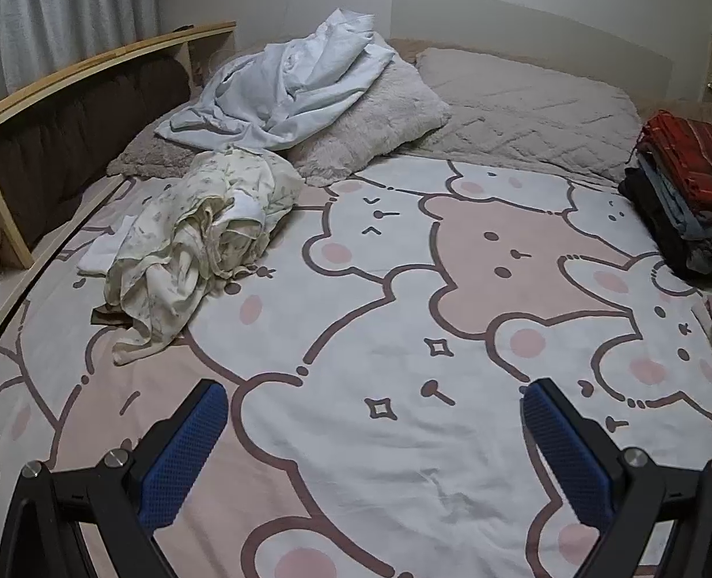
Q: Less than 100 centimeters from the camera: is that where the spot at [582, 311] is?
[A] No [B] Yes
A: B
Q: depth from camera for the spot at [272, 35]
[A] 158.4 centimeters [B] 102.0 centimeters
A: B
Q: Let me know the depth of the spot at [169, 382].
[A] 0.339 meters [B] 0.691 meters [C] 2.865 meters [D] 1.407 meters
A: A
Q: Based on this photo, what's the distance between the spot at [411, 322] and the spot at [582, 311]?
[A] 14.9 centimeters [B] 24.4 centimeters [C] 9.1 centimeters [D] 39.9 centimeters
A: B
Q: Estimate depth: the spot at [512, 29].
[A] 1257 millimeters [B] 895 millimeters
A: B
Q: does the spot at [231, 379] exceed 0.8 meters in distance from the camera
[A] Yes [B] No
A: B
